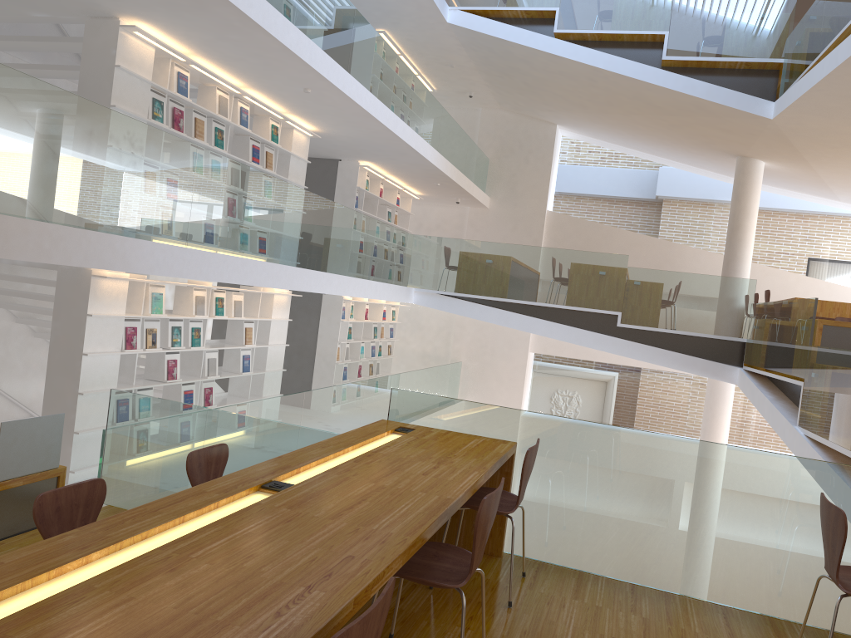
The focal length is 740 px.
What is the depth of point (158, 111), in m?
6.61
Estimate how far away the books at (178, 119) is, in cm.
692.1
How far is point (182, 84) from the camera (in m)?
6.90
